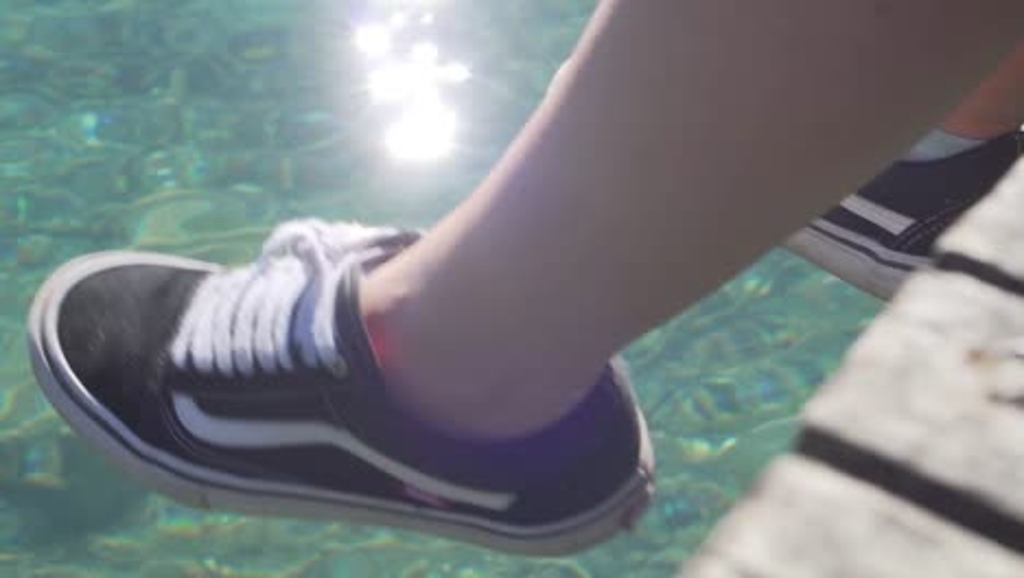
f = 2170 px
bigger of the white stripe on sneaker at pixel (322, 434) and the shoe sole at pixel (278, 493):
the shoe sole
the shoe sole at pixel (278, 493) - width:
0.108 m
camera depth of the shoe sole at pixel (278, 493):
0.932 m
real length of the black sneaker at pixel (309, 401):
0.272 m
